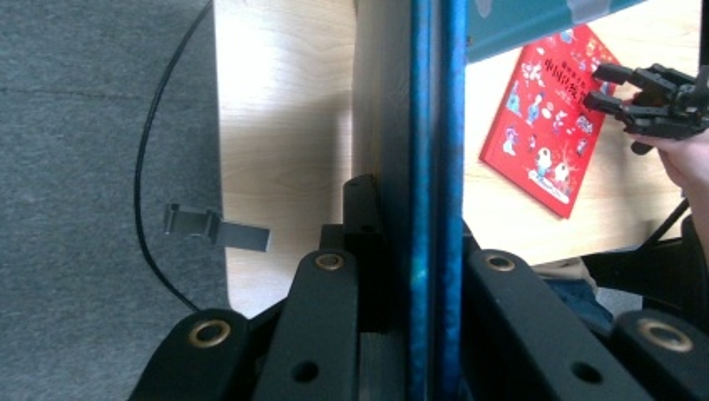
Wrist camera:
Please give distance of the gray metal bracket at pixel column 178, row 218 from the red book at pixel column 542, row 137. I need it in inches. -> 16.9 inches
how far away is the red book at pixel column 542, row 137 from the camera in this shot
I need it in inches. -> 18.1 inches
